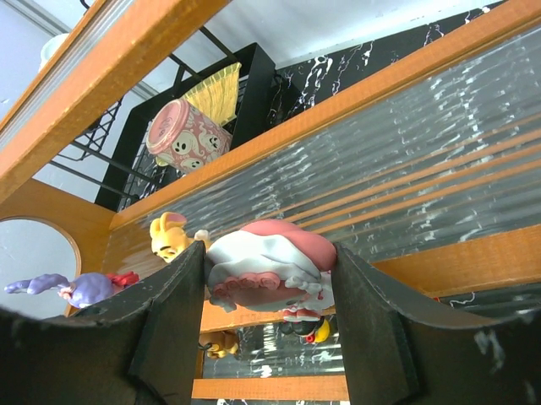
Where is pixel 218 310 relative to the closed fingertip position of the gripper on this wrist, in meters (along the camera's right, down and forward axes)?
(-0.033, 0.047, 0.061)

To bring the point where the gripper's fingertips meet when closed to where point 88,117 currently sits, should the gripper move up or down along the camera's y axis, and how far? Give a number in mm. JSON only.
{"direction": "up", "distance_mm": 48}

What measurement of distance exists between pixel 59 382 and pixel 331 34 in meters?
0.560

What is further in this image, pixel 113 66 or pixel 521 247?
pixel 521 247

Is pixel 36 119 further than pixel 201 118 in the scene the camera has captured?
No

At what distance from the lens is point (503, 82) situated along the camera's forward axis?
16.8cm

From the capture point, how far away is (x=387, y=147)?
0.196 meters

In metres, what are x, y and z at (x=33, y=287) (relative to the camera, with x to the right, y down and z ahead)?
(-0.158, 0.053, 0.215)

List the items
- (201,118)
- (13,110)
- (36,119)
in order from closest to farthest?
(36,119) < (13,110) < (201,118)

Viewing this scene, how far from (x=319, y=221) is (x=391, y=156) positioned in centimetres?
5.9

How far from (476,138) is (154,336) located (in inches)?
6.84

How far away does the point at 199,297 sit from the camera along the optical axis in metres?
0.124

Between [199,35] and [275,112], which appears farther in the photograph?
[199,35]

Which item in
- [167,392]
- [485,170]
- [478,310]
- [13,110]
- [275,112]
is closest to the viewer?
[167,392]

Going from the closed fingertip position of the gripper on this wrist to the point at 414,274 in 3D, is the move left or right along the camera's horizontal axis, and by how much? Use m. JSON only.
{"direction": "right", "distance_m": 0.064}

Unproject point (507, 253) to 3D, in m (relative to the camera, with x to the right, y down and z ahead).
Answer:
(0.091, 0.019, 0.128)

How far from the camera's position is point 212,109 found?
597 mm

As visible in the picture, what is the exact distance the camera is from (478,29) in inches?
6.91

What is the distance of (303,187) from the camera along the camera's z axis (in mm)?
227

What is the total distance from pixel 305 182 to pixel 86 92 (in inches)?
6.00

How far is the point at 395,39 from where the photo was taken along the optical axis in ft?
1.430

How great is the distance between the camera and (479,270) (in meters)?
0.132

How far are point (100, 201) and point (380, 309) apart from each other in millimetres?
736

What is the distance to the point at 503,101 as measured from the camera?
6.52 inches

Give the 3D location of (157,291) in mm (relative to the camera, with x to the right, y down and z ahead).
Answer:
(-32, 23, 90)

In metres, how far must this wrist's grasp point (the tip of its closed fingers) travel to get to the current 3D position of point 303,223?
0.075

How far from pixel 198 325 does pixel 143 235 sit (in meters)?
0.232
